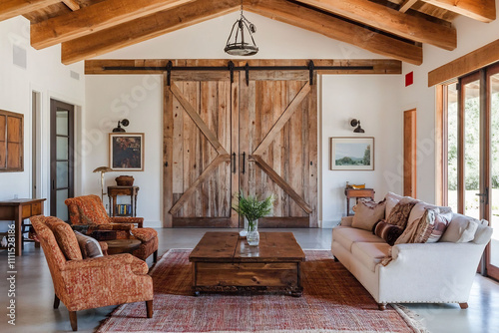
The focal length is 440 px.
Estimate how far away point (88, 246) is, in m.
3.58
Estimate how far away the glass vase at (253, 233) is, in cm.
461.3
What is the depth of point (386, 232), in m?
4.58
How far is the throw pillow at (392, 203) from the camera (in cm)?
521.7
